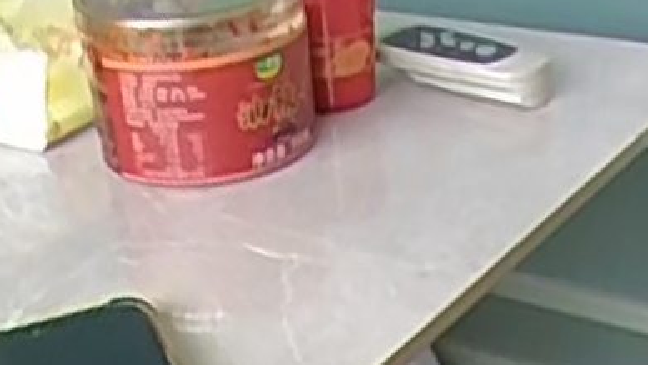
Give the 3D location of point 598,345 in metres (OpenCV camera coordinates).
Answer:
(0.176, 0.105, 0.779)

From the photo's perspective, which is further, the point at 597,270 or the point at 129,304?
the point at 597,270

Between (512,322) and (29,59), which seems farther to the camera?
(512,322)

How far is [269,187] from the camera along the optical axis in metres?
0.525

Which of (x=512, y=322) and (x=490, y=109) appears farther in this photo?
(x=512, y=322)

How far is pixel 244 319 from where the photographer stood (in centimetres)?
42.9

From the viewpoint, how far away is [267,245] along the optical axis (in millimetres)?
478

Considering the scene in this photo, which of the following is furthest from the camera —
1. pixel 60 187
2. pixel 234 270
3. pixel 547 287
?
pixel 547 287

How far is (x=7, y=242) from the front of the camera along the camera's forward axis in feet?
1.627

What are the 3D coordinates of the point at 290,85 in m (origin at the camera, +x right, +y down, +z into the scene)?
(-0.015, -0.042, 0.539)

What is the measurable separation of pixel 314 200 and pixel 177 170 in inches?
2.51

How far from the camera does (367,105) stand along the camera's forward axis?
61.8cm

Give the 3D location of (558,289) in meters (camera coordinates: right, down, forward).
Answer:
(0.149, 0.068, 0.772)

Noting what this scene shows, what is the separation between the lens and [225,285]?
1.478 ft

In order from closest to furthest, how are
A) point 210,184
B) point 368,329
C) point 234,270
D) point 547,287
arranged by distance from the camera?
point 368,329 → point 234,270 → point 210,184 → point 547,287

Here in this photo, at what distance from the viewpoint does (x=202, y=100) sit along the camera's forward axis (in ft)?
1.706

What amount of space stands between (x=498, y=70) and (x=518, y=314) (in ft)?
0.847

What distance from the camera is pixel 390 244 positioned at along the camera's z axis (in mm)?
466

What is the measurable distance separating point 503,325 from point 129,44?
39.0 centimetres

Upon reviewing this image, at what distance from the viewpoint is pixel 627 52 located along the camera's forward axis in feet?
2.235

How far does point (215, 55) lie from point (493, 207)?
133mm

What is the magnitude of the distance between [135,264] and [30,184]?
0.148m

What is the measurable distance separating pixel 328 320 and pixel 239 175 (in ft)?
0.444
